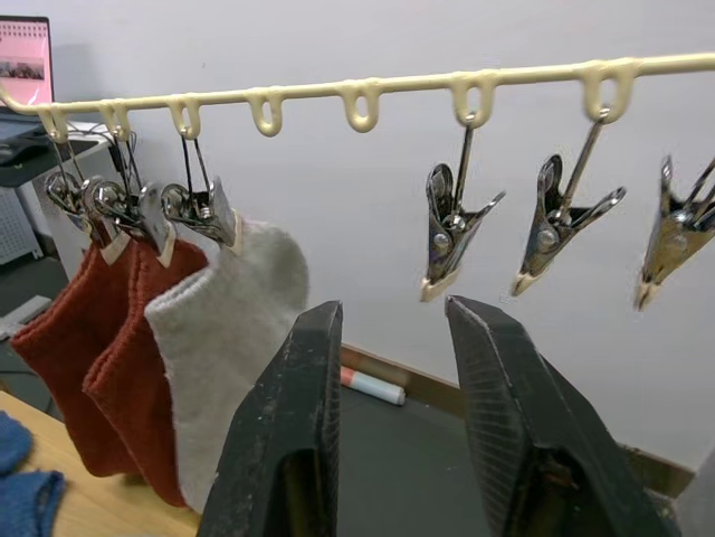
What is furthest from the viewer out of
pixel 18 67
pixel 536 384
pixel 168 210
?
pixel 18 67

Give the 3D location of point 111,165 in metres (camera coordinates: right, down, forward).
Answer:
(-0.629, -0.261, 1.099)

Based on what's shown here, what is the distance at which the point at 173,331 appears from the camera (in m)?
0.213

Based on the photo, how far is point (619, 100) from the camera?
0.508ft

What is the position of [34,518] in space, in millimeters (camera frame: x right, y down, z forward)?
(-205, 157, 274)

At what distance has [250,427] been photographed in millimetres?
64

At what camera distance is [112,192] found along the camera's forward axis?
0.626 feet

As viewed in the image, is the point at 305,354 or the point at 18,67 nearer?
the point at 305,354

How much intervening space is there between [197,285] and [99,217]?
53 millimetres

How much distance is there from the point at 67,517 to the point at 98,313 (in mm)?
160

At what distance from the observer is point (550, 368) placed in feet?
0.241

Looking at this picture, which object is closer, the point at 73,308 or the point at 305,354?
the point at 305,354

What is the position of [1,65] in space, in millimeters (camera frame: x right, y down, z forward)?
(-849, -481, 1027)

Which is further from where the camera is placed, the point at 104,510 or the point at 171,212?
the point at 104,510

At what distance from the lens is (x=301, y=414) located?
65 millimetres

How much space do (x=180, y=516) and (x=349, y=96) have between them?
0.285 m

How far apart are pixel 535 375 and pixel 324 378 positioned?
0.112 feet

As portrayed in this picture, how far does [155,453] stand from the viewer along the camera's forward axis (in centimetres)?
24.4

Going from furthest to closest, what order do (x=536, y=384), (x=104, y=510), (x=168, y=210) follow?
(x=104, y=510)
(x=168, y=210)
(x=536, y=384)

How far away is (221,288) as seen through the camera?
0.229 metres

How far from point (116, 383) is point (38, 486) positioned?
0.490 ft

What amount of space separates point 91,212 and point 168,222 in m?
0.034

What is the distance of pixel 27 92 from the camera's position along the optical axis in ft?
3.368
